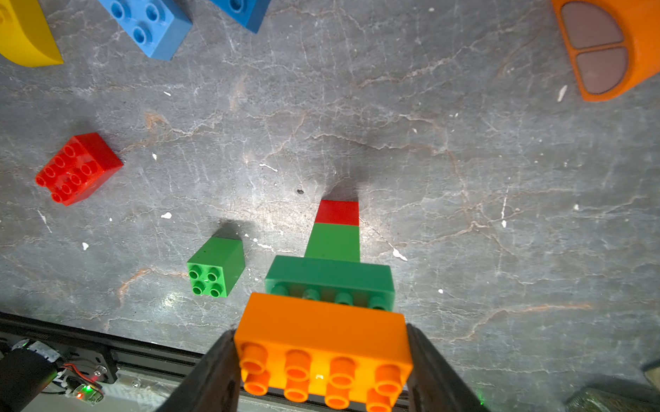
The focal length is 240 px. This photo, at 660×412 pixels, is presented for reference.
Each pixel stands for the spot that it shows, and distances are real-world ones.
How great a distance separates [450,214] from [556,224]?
0.08 m

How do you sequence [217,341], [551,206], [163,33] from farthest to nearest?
[551,206] > [163,33] > [217,341]

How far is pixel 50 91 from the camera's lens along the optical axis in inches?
7.29

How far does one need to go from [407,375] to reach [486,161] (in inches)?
6.07

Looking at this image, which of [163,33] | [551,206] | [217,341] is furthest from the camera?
[551,206]

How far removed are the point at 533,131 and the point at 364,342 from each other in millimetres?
178

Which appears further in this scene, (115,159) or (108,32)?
(115,159)

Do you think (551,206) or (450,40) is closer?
(450,40)

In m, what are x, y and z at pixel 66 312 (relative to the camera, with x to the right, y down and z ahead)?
(-0.346, 0.130, 0.296)

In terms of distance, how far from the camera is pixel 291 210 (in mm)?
208

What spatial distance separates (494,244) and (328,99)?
17.5cm

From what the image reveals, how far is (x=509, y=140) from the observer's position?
0.17m

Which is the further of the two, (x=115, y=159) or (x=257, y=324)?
(x=115, y=159)

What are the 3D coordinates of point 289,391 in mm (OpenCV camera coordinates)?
(-16, 67, 91)

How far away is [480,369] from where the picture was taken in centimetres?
26.2

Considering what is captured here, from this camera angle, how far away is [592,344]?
0.23m

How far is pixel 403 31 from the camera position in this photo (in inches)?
5.95

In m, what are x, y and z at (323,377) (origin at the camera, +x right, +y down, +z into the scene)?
(-0.003, 0.060, 0.088)

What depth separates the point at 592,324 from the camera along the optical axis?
0.23 metres

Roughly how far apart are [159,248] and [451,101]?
0.955ft

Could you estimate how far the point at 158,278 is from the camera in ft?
0.84

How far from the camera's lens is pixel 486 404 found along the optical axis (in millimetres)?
284

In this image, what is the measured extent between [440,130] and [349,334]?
146 mm
